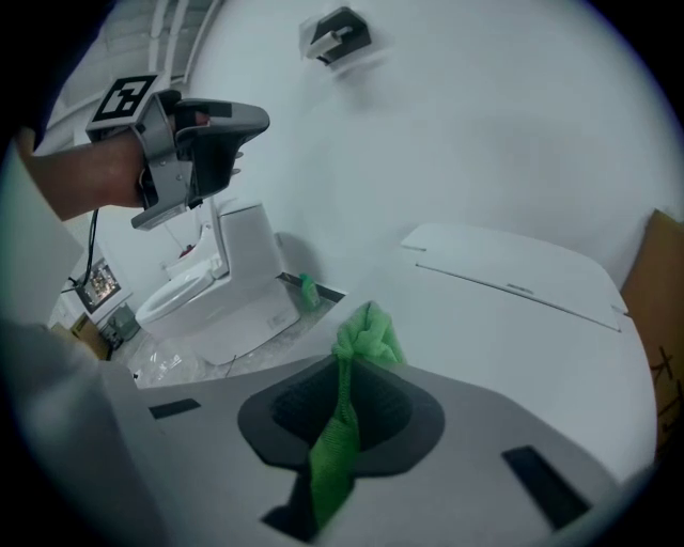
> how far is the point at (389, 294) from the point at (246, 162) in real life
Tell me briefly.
The point at (246, 162) and the point at (389, 294) sit about 47.4 in from each other.
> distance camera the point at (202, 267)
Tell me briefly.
From the viewpoint of this photo, the point at (202, 267) is 23.7 in away.
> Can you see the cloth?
Yes.
